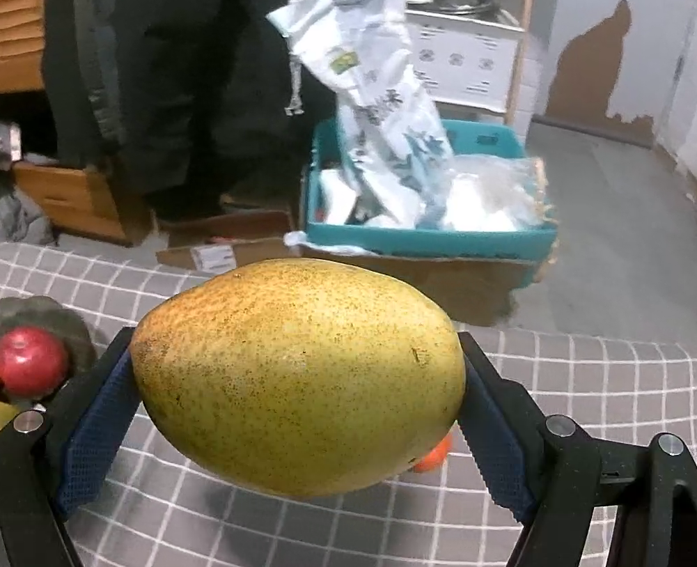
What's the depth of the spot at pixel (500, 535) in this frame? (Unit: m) Around 0.300m.
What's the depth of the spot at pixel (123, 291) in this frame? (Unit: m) Around 0.408m.
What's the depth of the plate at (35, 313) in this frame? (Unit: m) Around 0.360m.
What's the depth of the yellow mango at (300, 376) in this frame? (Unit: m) Around 0.084m.
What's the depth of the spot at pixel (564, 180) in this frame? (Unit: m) Around 1.272m.
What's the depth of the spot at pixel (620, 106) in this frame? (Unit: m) Around 1.409m.
